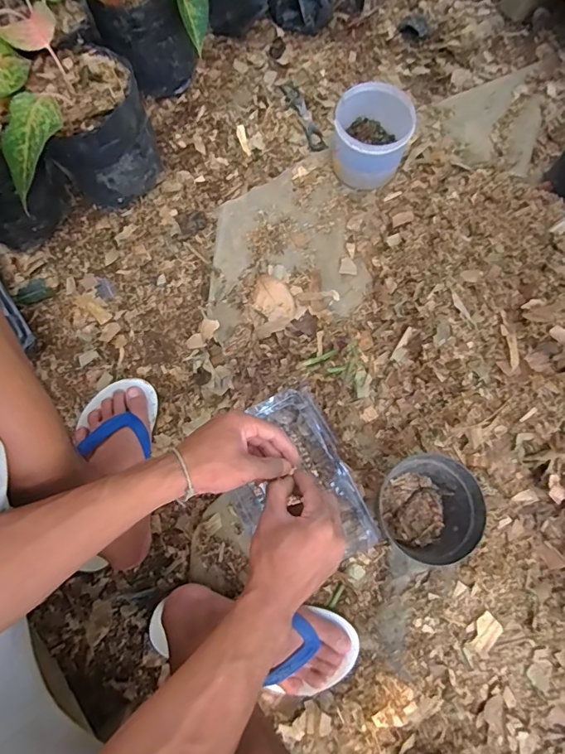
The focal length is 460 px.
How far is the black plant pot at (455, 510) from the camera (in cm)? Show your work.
Edge pixels: (432, 454), (432, 567)
Real size ≈ 14.8 cm
Size in the image = 567 - 454 = 113 px
Distance from the camera = focal length * real size / size in the image = 460 * 14.8 / 113 = 60.2 cm
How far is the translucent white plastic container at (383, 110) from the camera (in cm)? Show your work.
Edge pixels: (374, 81), (374, 189)
Real size ≈ 17.5 cm
Size in the image = 189 - 81 = 108 px
Distance from the camera = focal length * real size / size in the image = 460 * 17.5 / 108 = 74.5 cm
